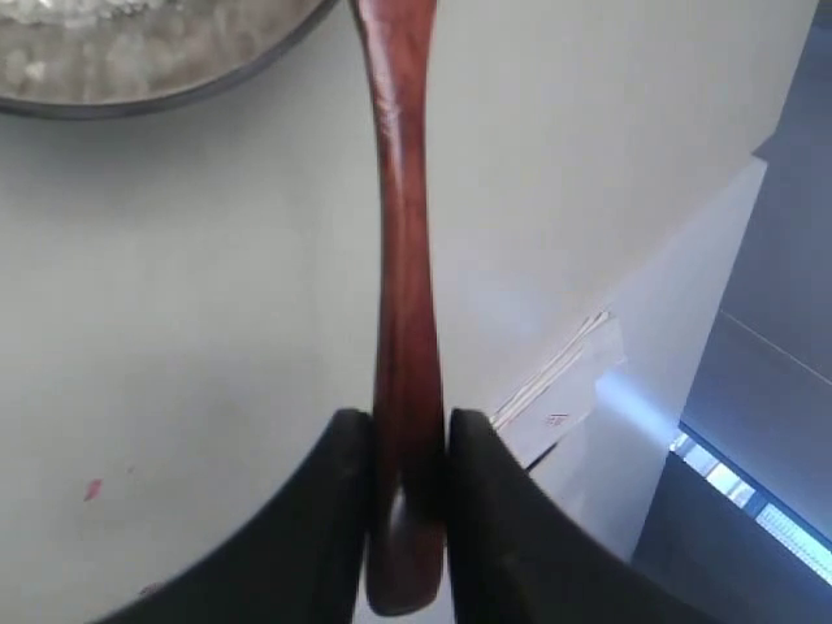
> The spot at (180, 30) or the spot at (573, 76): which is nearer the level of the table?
the spot at (573, 76)
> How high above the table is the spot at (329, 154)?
0 mm
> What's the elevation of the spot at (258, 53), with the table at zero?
66 mm
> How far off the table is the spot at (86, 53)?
44 mm
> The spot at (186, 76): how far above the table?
61 mm
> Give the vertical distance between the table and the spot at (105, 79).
56 mm
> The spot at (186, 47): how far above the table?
52 mm
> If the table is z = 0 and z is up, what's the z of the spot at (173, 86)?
63 mm
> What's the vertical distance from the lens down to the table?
201 mm
